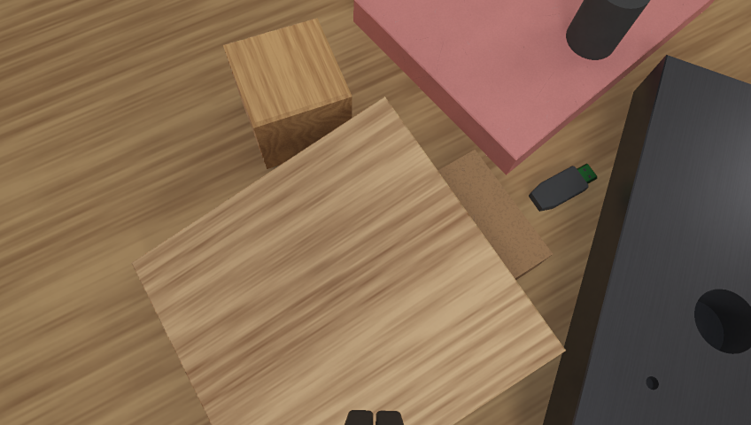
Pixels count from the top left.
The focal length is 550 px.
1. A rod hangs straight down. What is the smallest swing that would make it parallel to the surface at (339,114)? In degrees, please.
roughly 0 degrees
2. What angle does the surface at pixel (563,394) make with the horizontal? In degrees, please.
roughly 90 degrees
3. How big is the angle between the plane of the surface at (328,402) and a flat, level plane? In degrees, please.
roughly 13 degrees
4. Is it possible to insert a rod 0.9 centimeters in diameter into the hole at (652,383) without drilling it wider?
no
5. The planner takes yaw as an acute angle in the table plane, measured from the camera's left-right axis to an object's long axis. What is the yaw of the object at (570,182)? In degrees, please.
roughly 29 degrees
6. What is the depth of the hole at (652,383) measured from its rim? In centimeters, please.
roughly 0.4 centimeters
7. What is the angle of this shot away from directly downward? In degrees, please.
roughly 20 degrees
